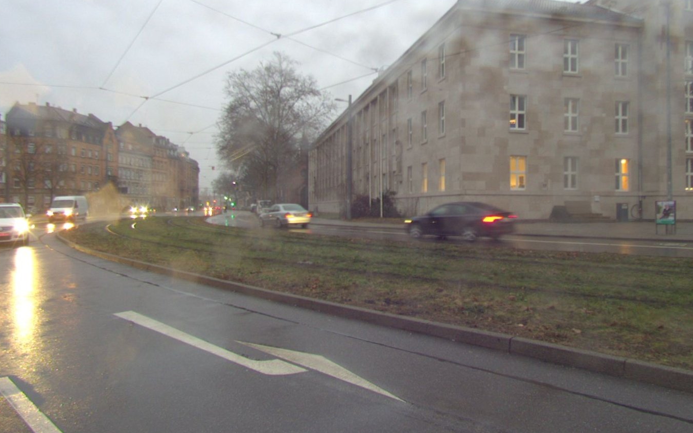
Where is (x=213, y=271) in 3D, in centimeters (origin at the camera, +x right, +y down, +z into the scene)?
(-269, 108, 1054)

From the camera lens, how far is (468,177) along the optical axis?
28.8 metres

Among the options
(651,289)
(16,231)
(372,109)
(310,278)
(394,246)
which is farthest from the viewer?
(372,109)

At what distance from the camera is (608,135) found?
3048 centimetres

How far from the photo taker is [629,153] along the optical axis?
101ft

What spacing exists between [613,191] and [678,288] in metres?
25.4

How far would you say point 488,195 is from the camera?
28975mm

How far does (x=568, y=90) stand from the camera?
2994cm

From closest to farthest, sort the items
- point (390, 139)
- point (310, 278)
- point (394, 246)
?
point (310, 278) → point (394, 246) → point (390, 139)

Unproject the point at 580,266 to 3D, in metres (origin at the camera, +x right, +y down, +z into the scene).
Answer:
(4.99, 1.05, 10.68)

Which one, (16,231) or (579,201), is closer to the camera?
(16,231)

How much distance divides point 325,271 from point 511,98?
23452 millimetres

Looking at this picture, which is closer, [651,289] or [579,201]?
[651,289]

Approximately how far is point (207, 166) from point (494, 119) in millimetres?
39848

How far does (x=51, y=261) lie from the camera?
14110 millimetres

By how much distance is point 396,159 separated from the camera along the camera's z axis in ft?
131

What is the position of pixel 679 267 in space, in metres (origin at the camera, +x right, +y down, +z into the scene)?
(7.22, 1.07, 10.77)

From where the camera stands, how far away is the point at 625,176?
31.4m

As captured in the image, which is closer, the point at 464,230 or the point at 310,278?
the point at 310,278

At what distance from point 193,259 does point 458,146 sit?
1936 centimetres

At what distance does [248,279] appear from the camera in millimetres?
9306

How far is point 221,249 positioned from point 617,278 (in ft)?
37.8

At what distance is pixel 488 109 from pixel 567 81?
5.58 meters
